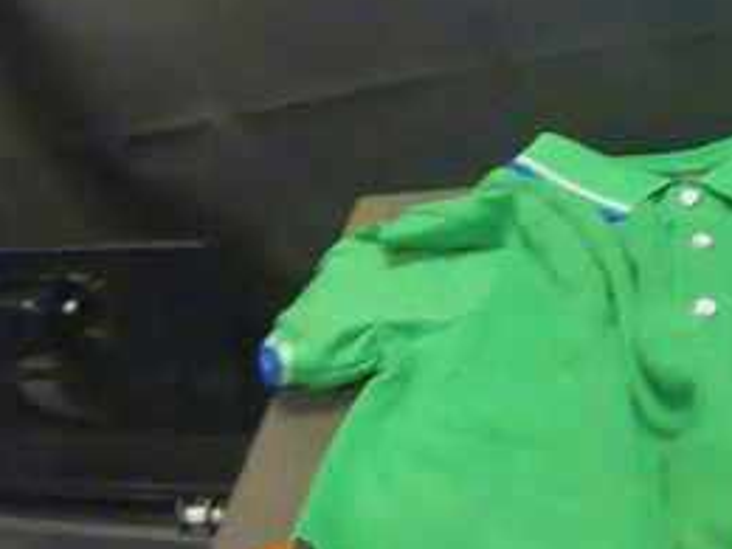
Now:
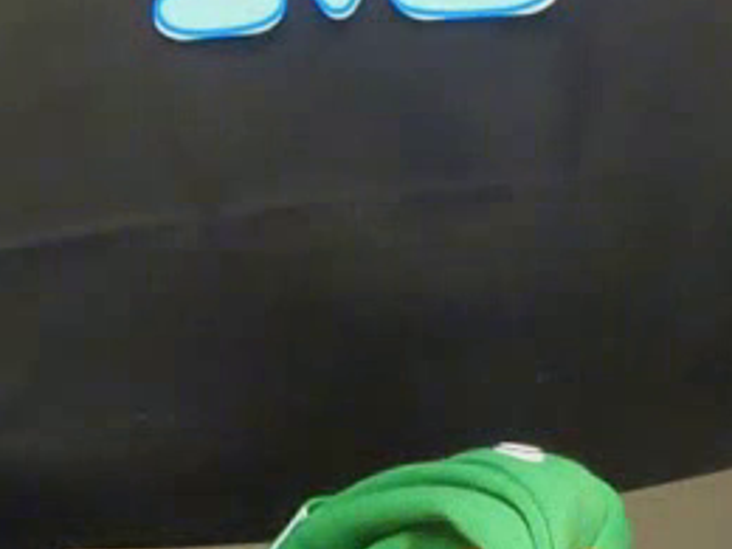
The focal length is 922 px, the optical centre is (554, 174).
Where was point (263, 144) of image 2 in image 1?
[549, 2]
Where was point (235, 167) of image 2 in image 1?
[526, 21]
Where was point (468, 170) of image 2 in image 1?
[724, 21]
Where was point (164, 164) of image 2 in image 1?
[468, 20]
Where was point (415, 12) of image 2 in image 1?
out of view
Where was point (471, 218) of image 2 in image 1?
[730, 63]
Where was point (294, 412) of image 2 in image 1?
hidden
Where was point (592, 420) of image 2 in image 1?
out of view
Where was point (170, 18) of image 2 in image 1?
out of view
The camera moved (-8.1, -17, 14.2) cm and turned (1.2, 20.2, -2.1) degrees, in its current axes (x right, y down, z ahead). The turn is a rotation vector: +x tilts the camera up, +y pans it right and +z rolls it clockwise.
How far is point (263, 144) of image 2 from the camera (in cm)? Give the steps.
In image 1: (549, 2)
Lens distortion: too large to triangulate
Estimated depth ≈ 77.9 cm
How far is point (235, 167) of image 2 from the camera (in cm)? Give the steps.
In image 1: (526, 21)
Lens distortion: too large to triangulate
Estimated depth ≈ 77.2 cm
